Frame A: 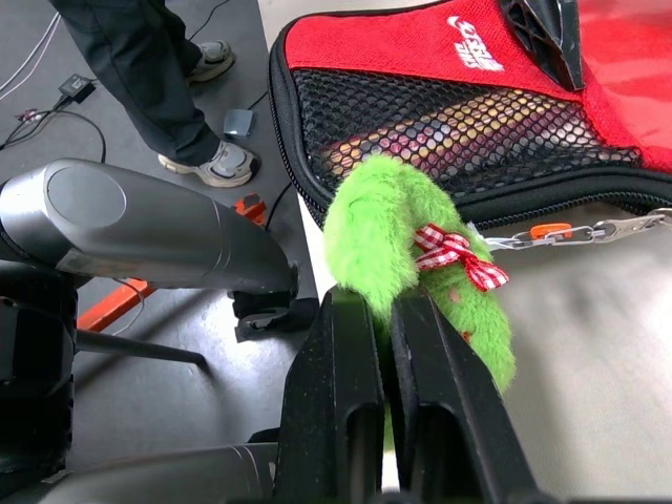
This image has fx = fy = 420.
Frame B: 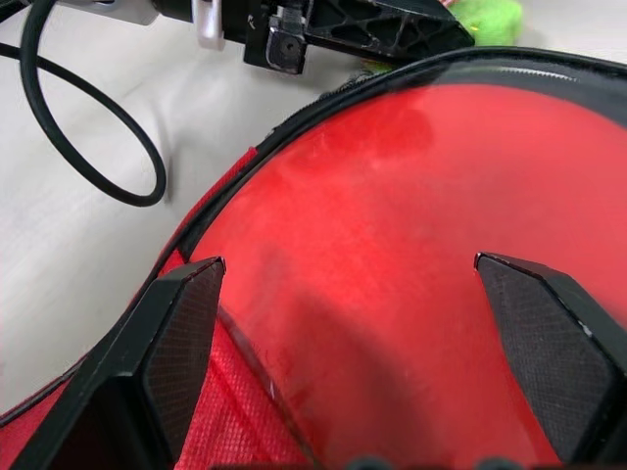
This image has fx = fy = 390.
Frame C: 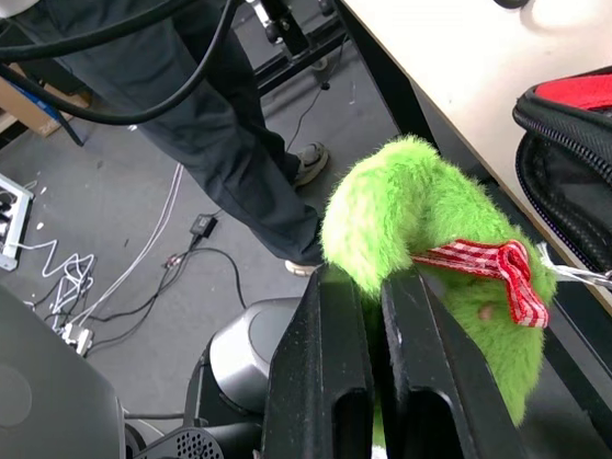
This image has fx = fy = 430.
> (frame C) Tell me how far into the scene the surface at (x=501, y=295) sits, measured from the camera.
approx. 4.0 inches
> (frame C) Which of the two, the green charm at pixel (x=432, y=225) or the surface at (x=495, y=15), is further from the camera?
the surface at (x=495, y=15)
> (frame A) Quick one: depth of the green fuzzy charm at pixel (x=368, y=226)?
approx. 3.5 inches
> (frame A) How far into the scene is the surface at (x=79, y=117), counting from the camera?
approx. 51.3 inches
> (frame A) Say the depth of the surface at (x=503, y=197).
approx. 5.9 inches
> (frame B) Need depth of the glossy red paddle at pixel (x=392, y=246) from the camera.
approx. 5.1 inches
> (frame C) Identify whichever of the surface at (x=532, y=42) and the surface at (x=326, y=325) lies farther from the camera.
the surface at (x=532, y=42)
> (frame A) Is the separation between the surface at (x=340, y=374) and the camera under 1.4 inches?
no
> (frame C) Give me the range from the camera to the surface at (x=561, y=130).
approx. 5.9 inches
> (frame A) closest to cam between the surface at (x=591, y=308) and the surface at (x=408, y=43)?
the surface at (x=591, y=308)
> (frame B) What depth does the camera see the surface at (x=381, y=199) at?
approx. 5.6 inches
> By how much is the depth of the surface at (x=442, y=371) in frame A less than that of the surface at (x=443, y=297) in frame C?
1.4 inches
